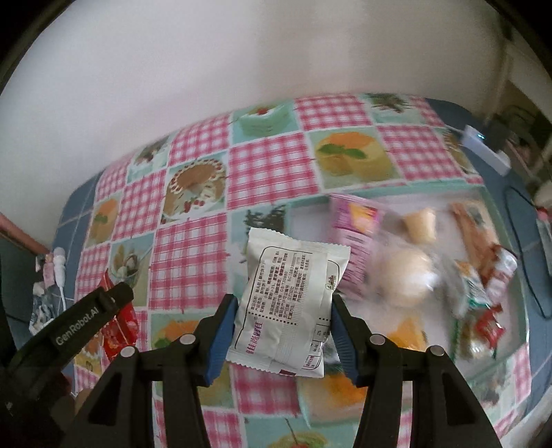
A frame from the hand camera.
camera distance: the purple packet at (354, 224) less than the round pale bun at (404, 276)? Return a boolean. False
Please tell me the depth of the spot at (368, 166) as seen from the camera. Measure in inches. It's about 10.3 in away.
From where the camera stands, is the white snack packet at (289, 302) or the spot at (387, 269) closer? The white snack packet at (289, 302) is closer.
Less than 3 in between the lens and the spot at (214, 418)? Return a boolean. False
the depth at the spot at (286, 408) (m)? The spot at (286, 408) sits about 0.165 m away.
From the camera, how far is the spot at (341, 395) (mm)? Approximately 149 mm.
